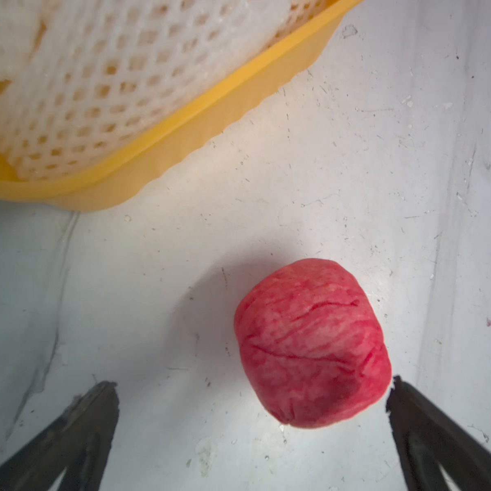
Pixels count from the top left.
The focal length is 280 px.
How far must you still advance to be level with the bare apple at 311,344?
19 millimeters
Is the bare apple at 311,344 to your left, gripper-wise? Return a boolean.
false
